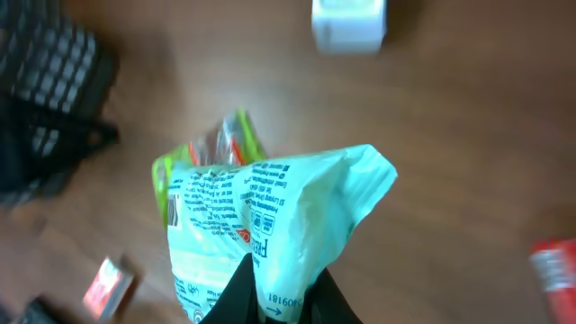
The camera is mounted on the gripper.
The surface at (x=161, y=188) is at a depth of 458 mm.
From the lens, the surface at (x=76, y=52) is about 519 mm away.
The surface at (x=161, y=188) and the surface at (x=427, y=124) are 391 mm apart.
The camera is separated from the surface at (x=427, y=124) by 350 mm.
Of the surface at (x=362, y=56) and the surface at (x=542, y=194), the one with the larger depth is the surface at (x=362, y=56).
